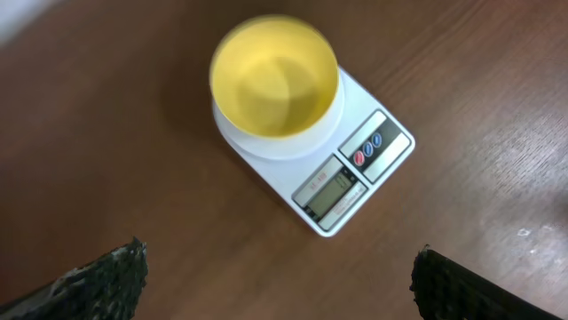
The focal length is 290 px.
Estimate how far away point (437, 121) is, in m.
0.345
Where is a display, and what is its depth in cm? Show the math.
Pixel: (338, 186)
Edge pixels: (313, 211), (346, 177)
Size in the image = √((346 - 313)² + (211 - 177)²) = 47 px
Real size ≈ 5.3 cm
Depth = focal length × real size / size in the image = 290 × 5.3 / 47 = 32.7 cm
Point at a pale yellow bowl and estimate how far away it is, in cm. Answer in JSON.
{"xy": [272, 72], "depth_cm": 31.6}
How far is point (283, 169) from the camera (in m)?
0.319
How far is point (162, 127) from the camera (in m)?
0.356
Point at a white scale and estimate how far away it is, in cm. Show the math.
Pixel: (326, 167)
Edge pixels: (264, 179), (359, 84)
Size in the image = √((359 - 264)² + (179 - 84)²) = 134 px
Real size ≈ 15.3 cm
Depth = focal length × real size / size in the image = 290 × 15.3 / 134 = 33.1 cm
